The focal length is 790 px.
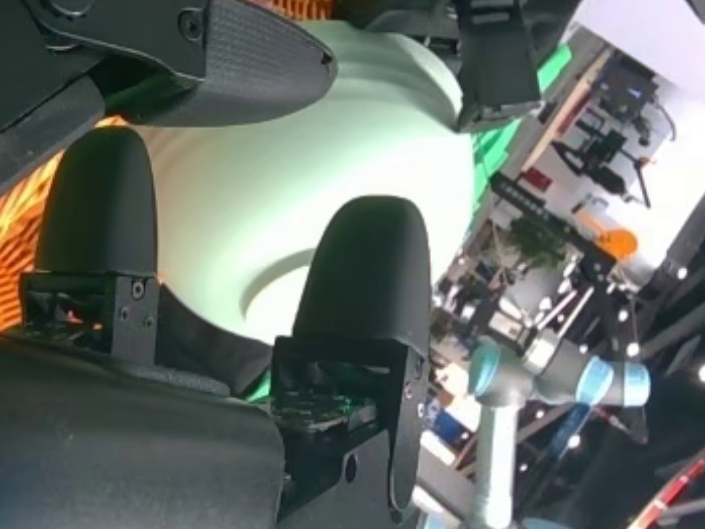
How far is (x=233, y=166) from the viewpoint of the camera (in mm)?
360

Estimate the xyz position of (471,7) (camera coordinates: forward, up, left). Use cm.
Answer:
(36.2, 12.0, -5.5)

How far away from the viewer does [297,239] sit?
1.242 feet

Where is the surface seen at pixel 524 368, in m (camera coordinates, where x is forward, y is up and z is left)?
(1.335, -0.173, -0.285)

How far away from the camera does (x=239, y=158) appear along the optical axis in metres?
0.358

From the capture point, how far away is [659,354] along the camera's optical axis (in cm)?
521.8

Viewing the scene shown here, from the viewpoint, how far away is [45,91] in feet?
0.245

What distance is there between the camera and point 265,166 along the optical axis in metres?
0.359

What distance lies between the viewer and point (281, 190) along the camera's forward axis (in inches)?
14.30

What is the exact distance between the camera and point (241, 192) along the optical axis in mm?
363

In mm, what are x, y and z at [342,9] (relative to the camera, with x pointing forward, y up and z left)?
(390, 129, 5)

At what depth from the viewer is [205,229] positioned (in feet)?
1.221
